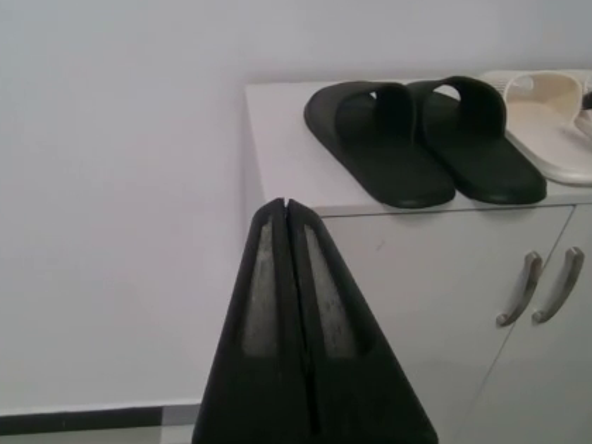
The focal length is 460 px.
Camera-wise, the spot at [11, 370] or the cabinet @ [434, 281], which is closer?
Between the spot at [11, 370] and the cabinet @ [434, 281], the lens is nearest to the cabinet @ [434, 281].
